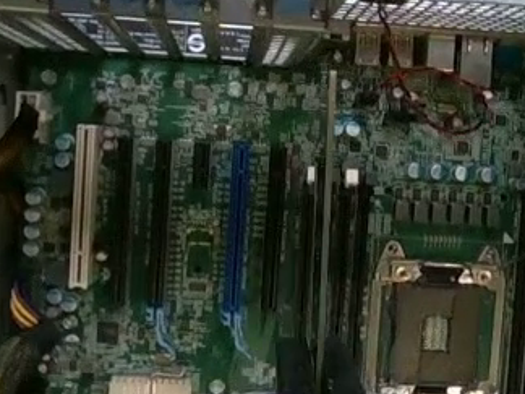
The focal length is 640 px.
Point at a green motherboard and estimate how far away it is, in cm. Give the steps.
Position in the image: (214, 216)
Edge pixels: (23, 251), (514, 244)
Apparent size = √((514 − 23)² + (251 − 244)²) = 491 px
Actual size ≈ 27.1 cm
Distance = focal length × actual size ÷ apparent size = 640 × 27.1 ÷ 491 = 35.3 cm
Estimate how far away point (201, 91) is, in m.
0.347
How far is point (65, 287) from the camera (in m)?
0.344
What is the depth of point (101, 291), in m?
0.349
